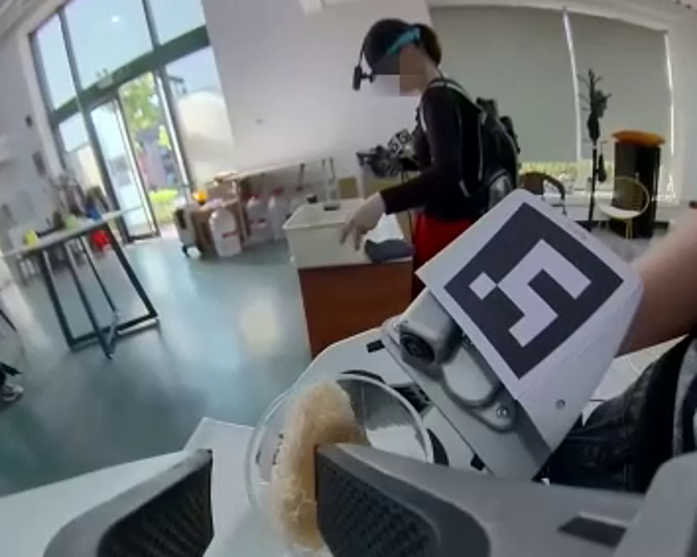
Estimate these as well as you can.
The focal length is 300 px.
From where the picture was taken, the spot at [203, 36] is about 292 cm away.
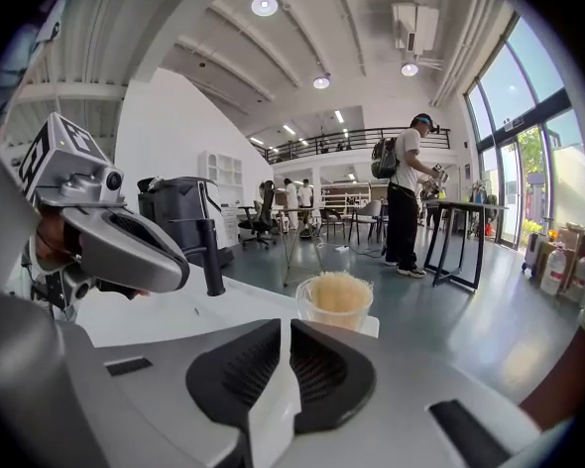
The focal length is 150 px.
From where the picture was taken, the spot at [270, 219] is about 250 cm away.
